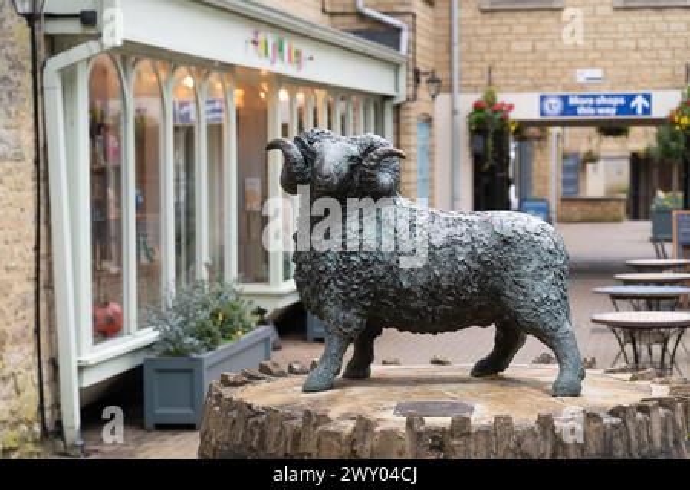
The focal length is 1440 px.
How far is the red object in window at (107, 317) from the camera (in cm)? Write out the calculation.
Endpoints: (107, 301), (107, 337)
Physical size ~ 26.1 cm
Size in pixels = 337 - 301 = 36 px
Depth = focal length * physical size / size in pixels = 1440 * 26.1 / 36 = 1044.0 cm
